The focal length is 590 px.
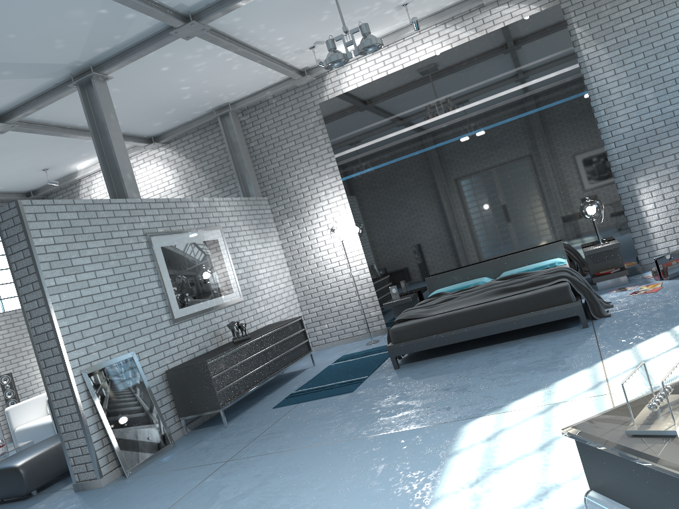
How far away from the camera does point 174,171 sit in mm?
9659

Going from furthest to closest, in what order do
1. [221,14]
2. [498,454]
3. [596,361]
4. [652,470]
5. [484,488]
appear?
1. [221,14]
2. [596,361]
3. [498,454]
4. [484,488]
5. [652,470]

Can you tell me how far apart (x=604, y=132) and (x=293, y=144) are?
429 cm

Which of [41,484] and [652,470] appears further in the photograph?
[41,484]

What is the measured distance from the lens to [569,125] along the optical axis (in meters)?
7.37

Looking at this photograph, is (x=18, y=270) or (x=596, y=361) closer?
(x=596, y=361)

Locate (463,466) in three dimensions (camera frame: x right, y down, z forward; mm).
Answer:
(661, 1127, 3127)

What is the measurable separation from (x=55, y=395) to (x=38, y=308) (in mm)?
749

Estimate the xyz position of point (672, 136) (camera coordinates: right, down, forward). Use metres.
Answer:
(4.04, -1.43, 7.12)

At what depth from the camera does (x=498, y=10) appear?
7.68 meters

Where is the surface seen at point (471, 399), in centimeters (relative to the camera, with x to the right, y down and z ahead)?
(95, 105, 424)

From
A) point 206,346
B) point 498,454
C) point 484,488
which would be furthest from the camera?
point 206,346

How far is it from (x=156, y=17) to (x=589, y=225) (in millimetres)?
5536

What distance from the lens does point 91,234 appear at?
556cm

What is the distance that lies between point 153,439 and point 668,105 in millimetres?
6882

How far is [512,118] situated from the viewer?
760 cm

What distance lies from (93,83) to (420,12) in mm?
4111

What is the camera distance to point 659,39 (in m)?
7.08

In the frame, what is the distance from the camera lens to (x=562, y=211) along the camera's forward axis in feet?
24.6

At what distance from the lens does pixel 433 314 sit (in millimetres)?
5984

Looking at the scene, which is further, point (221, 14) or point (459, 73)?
point (459, 73)

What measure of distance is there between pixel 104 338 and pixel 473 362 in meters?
3.36

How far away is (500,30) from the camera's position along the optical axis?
7551 millimetres
